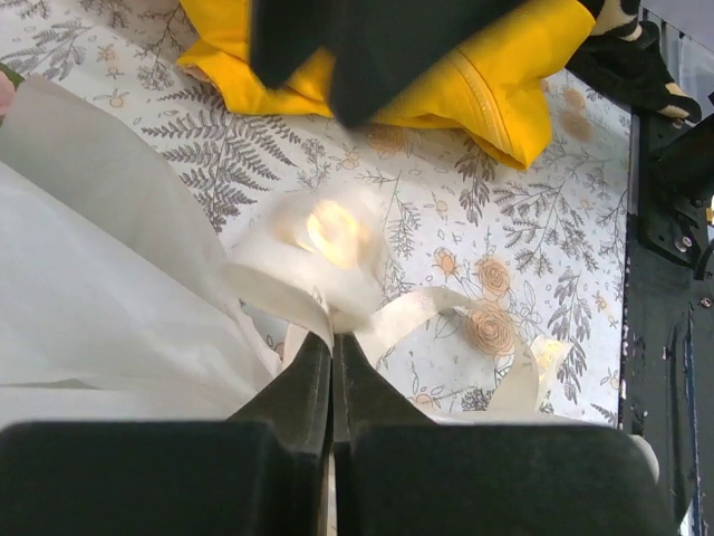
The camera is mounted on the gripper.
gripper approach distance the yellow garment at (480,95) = 22.0 centimeters
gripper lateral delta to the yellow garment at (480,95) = right by 9.5 centimeters
